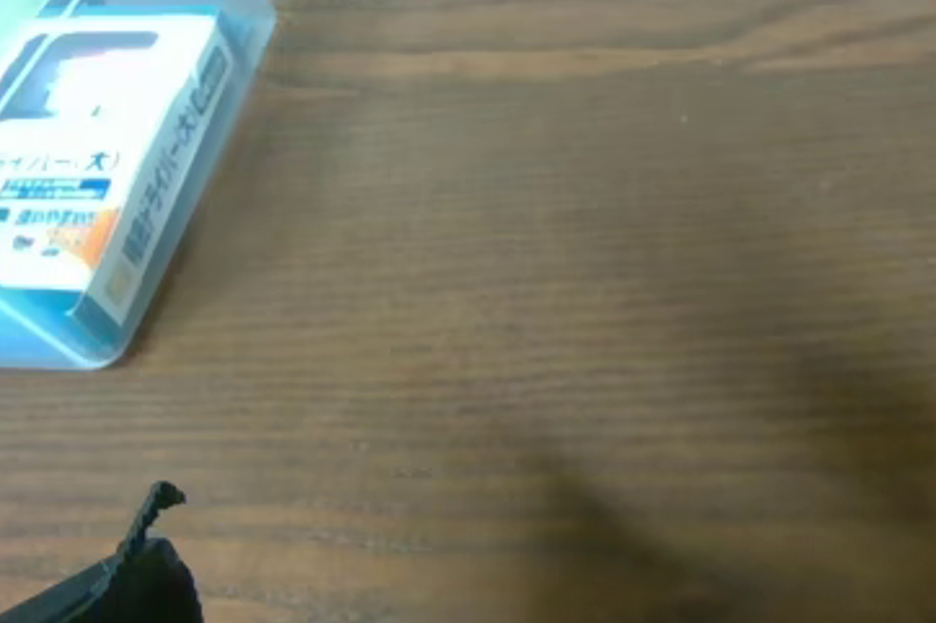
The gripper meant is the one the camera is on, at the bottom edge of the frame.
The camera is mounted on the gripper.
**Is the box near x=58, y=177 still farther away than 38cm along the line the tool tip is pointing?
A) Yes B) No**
B

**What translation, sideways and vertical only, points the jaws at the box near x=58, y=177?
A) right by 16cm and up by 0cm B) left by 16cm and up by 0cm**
B

